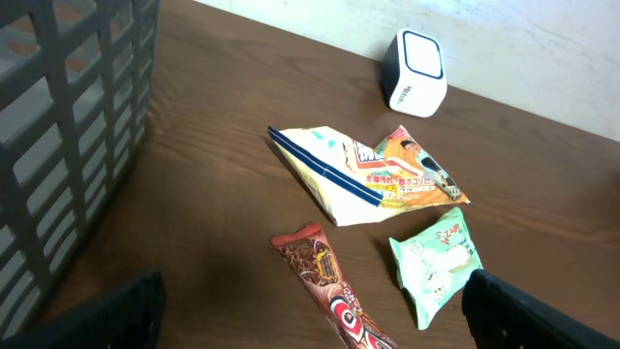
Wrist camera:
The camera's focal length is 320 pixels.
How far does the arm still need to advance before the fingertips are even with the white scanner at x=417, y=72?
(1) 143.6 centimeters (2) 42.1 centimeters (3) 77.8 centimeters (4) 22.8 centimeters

2

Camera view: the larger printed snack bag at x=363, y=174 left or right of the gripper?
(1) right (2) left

1

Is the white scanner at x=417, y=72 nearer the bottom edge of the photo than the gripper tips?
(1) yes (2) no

2

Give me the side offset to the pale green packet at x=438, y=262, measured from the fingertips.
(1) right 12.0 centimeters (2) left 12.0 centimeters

1

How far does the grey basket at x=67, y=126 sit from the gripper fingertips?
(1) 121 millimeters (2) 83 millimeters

1

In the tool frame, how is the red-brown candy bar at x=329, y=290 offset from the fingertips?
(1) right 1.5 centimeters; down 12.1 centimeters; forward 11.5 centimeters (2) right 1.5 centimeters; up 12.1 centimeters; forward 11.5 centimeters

1

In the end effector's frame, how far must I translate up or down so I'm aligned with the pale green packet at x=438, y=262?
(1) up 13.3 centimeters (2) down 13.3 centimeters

2

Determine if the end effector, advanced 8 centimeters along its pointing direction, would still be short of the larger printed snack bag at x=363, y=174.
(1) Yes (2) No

1

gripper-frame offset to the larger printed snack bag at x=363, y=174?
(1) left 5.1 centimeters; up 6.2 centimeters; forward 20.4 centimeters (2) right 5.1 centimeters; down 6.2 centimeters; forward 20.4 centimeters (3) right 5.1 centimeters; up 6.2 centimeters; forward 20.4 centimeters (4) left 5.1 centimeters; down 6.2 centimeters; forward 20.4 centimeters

2

